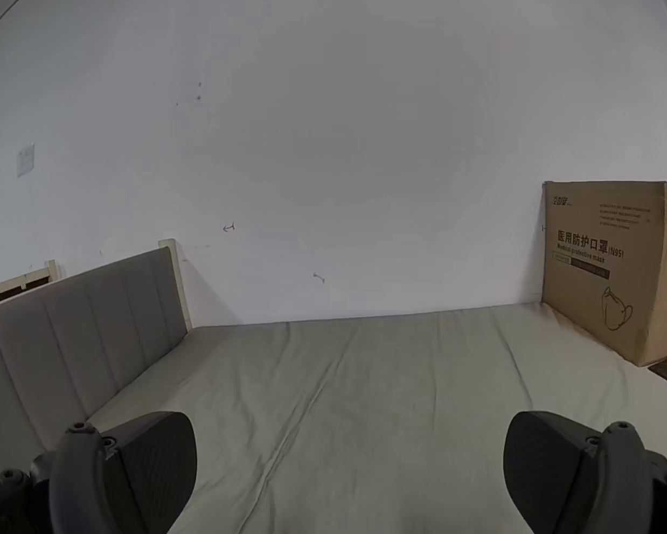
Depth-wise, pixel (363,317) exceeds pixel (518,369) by 0.486 m.
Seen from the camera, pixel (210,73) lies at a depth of 1.010 m.
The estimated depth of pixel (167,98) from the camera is 1.036 m.
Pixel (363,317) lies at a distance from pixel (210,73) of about 1.145 m.
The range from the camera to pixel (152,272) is 0.983 m.
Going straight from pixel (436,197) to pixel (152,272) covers 1.060 m.
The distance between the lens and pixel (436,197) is 1.056 m.
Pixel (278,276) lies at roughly 1.161 m from the camera.
